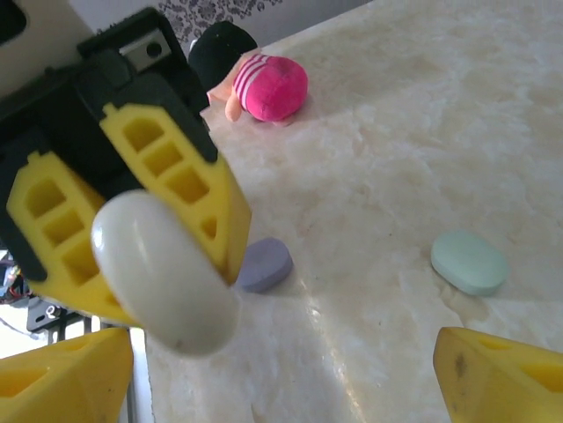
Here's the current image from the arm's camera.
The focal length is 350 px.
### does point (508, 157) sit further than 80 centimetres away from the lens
No

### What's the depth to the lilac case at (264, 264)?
32.0 centimetres

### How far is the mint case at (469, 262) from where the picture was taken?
27.8 centimetres

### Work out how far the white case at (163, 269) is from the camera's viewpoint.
8.3 centimetres

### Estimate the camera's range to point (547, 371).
7.0 centimetres

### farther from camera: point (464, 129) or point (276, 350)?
Point (464, 129)

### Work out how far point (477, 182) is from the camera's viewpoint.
34.7 centimetres

